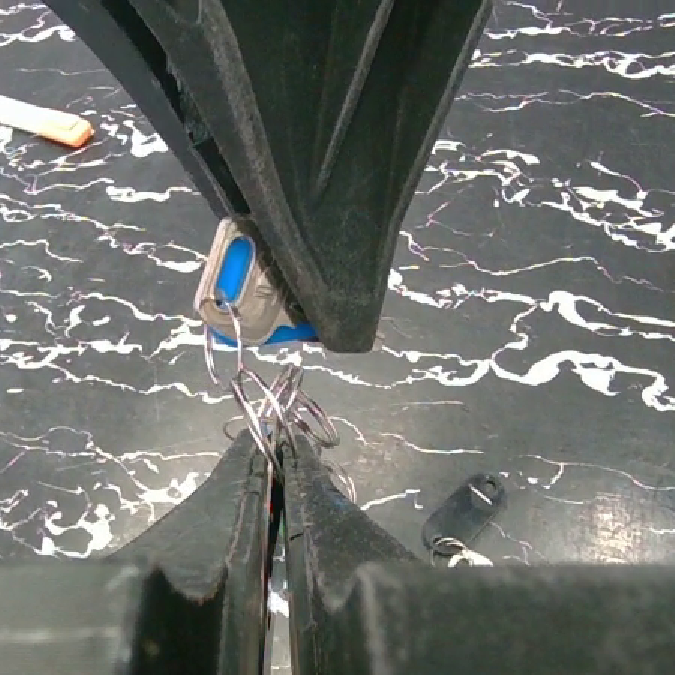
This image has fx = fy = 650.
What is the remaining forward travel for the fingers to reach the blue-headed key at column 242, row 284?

about 1.2 cm

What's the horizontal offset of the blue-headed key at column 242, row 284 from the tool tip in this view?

0.6 cm left

